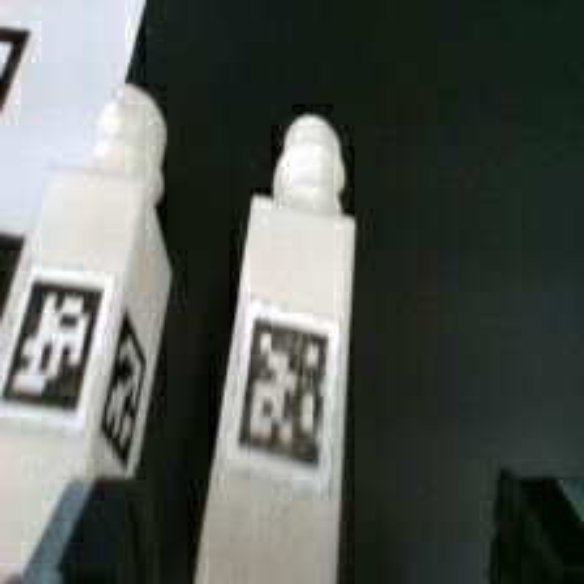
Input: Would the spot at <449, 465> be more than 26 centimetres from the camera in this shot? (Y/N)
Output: N
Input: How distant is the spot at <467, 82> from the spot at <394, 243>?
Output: About 5.8 centimetres
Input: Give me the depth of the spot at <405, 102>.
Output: About 16.9 centimetres
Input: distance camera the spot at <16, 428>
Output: About 9.6 centimetres
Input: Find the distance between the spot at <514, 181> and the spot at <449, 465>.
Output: About 7.2 centimetres
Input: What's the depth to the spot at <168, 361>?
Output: About 13.4 centimetres
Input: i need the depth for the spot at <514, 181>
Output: About 15.8 centimetres
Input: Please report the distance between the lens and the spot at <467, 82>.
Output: About 17.3 centimetres
